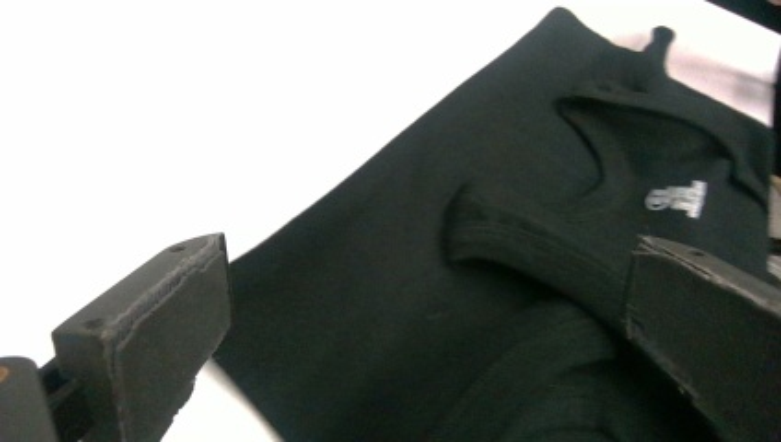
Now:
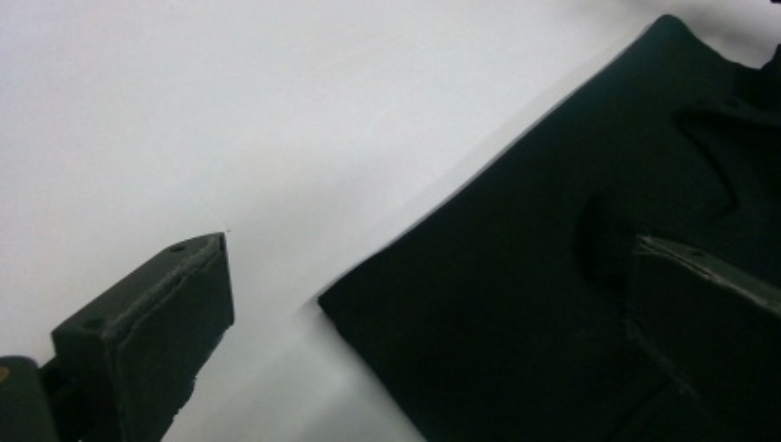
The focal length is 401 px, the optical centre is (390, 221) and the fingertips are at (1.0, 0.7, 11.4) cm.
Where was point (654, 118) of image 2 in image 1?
[534, 106]
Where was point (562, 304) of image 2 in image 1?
[421, 290]
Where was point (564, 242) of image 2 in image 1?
[428, 231]
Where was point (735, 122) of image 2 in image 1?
[606, 104]
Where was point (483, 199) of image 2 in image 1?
[352, 197]
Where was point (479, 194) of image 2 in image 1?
[348, 192]
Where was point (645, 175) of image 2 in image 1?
[518, 161]
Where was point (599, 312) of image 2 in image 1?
[456, 294]
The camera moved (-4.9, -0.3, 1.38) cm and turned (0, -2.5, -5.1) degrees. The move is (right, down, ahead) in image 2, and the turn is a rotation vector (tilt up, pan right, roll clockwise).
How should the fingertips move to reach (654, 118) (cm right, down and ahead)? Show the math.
Match in image 1: (534, 106)
Lens distortion: small
Without the rotation = (534, 106) rotated by (0, 2.5, 5.1) degrees = (564, 118)
Disparity in x = 564 - 654 = -90 px
Pixels from centre = 564 - 390 = 174 px
Depth = (focal length × move right - pixels from centre × move ahead) / disparity = (401 × (-4.9) - 174 × 1.38) / (-90) = (-1964.9 - 240.12) / (-90) = -2205.02 / (-90) = 24.5 cm
Right of the camera = (x - centre x) × depth / focal length = (654 - 390) × 24.5 / 401 = 16.1 cm
Down from the camera = (y - centre y) × depth / focal length = (118 - 221) × 24.5 / 401 = -6.3 cm
Offset = (right, down, depth) - fingertips = (16.1, -6.3, 24.5) - (1.0, 0.7, 11.4) = (15.1, -7.0, 13.1) cm
Between the fingers? no
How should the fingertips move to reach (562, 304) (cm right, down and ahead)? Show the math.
Match in image 1: (421, 290)
Lens distortion: small
Without the rotation = (421, 290) rotated by (0, 2.5, 5.1) degrees = (432, 294)
Disparity in x = 432 - 562 = -130 px
Pixels from centre = 432 - 390 = 42 px
Depth = (focal length × move right - pixels from centre × move ahead) / disparity = (401 × (-4.9) - 42 × 1.38) / (-130) = (-1964.9 - 57.96) / (-130) = -2022.86 / (-130) = 15.6 cm
Right of the camera = (x - centre x) × depth / focal length = (562 - 390) × 15.6 / 401 = 6.7 cm
Down from the camera = (y - centre y) × depth / focal length = (304 - 221) × 15.6 / 401 = 3.2 cm
Offset = (right, down, depth) - fingertips = (6.7, 3.2, 15.6) - (1.0, 0.7, 11.4) = (5.7, 2.5, 4.2) cm
Between the fingers? no
